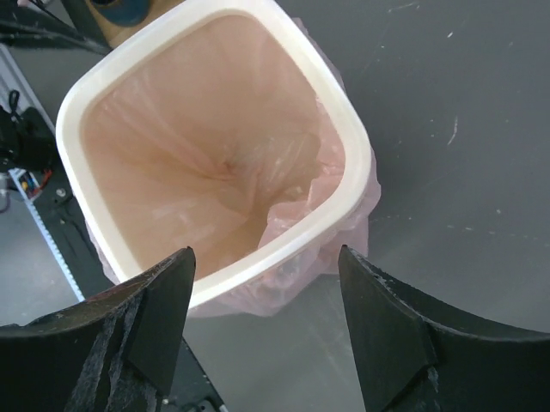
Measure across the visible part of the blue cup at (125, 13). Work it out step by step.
Actual size ~ 7.3 cm
Opposite edges: (100, 13), (147, 13)
Size in the image = 147 - 100 = 47 px
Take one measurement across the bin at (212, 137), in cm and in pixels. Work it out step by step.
Actual size ~ 23.5 cm
Opposite edges: (133, 36), (299, 290)
Size in the image = sqrt((299 - 133)**2 + (290 - 36)**2) = 303 px
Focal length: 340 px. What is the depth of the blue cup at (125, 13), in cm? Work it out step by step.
Distance = focal length * actual size / size in the image = 340 * 7.3 / 47 = 52.8 cm
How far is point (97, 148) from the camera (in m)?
0.289
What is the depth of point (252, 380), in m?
0.499
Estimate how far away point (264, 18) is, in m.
0.244
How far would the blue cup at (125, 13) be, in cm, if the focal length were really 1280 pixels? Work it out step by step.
Distance = focal length * actual size / size in the image = 1280 * 7.3 / 47 = 198.8 cm
